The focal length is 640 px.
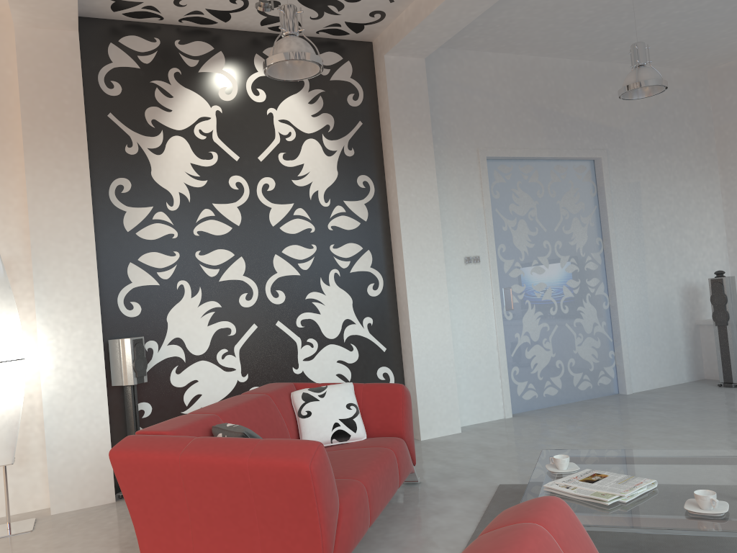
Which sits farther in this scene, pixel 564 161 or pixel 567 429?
pixel 564 161

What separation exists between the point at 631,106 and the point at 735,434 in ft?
12.3

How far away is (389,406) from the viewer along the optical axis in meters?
3.94

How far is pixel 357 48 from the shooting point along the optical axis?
5.61 meters

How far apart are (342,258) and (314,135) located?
1072 mm

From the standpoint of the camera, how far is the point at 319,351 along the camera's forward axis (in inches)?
208

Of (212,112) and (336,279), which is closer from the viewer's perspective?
(212,112)

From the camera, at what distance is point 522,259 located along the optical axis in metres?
6.29

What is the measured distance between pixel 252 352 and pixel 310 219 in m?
1.20

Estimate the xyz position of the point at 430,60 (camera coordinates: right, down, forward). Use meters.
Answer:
(0.57, -2.00, 5.91)

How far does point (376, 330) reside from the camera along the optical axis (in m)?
5.50

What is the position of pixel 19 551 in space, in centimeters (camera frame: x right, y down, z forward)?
(-196, 155, 360)

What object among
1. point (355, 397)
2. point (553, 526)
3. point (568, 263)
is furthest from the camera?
point (568, 263)

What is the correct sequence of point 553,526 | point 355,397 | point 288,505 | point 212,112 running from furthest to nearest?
point 212,112, point 355,397, point 288,505, point 553,526

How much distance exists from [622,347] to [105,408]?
16.2 ft

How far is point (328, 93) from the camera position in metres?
5.47

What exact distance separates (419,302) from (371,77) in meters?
2.03

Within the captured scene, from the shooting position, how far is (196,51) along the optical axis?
5.04 metres

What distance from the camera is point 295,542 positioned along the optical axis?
2498 mm

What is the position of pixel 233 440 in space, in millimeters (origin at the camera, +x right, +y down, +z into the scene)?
(-560, 679, 2647)

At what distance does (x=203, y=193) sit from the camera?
4983 mm

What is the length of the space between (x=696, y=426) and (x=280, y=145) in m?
3.99

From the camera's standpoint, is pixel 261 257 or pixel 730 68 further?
pixel 730 68
